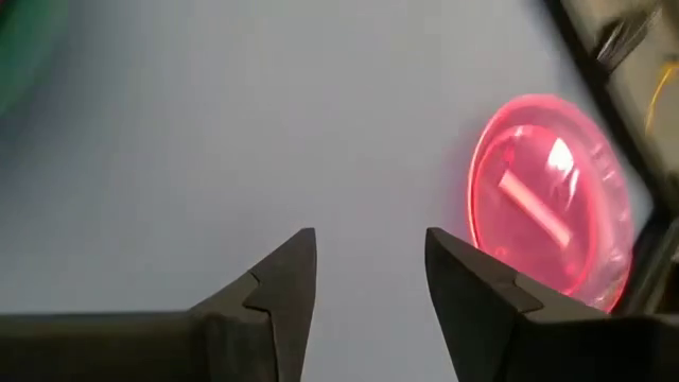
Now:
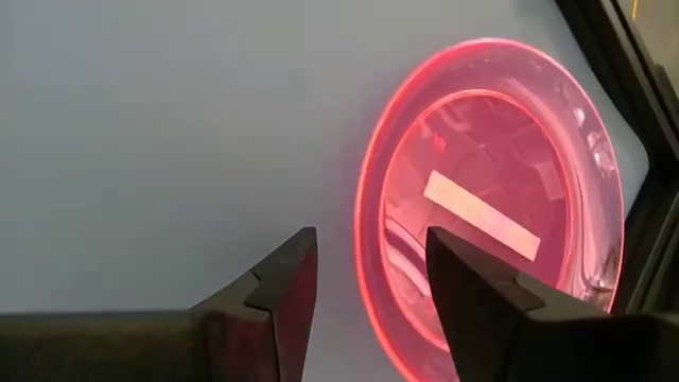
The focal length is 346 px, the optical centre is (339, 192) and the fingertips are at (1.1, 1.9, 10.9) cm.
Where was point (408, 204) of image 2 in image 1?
[492, 190]
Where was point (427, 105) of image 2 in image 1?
[505, 129]
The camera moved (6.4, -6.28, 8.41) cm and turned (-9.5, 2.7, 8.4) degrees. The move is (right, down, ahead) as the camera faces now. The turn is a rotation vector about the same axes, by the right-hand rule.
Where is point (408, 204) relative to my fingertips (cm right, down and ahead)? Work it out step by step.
Same point in image 1: (492, 190)
Lens distortion: small
With the camera's turn undone = (492, 190) rotated by (9.5, -2.7, -8.4) degrees = (470, 111)
Parallax in y = 111 − 204 = -93 px
Pixels from centre = 111 − 192 = -81 px
Depth = (focal length × move down − pixels from centre × move ahead) / parallax = (346 × (-6.28) − (-81) × 8.41) / (-93) = (-2172.88 − (-681.21)) / (-93) = -1491.67 / (-93) = 16.0 cm
Right of the camera = (x − centre x) × depth / focal length = (408 − 339) × 16.0 / 346 = 3.2 cm
Down from the camera = (y − centre y) × depth / focal length = (204 − 192) × 16.0 / 346 = 0.6 cm
From the fingertips = (right, down, depth) − fingertips = (3.2, 0.6, 16.0) − (1.1, 1.9, 10.9) = (2.1, -1.3, 5.1) cm
If I closed now, would that point be between the fingertips? no
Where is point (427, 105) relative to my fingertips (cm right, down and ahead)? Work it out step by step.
Same point in image 1: (505, 129)
Lens distortion: small
With the camera's turn undone = (505, 129) rotated by (9.5, -2.7, -8.4) degrees = (478, 46)
Parallax in y = 46 − 105 = -59 px
Pixels from centre = 46 − 192 = -146 px
Depth = (focal length × move down − pixels from centre × move ahead) / parallax = (346 × (-6.28) − (-146) × 8.41) / (-59) = (-2172.88 − (-1227.86)) / (-59) = -945.02 / (-59) = 16.0 cm
Right of the camera = (x − centre x) × depth / focal length = (427 − 339) × 16.0 / 346 = 4.1 cm
Down from the camera = (y − centre y) × depth / focal length = (105 − 192) × 16.0 / 346 = -4.0 cm
From the fingertips = (right, down, depth) − fingertips = (4.1, -4.0, 16.0) − (1.1, 1.9, 10.9) = (3.0, -5.9, 5.1) cm
If I closed now, would that point be between the fingertips? no
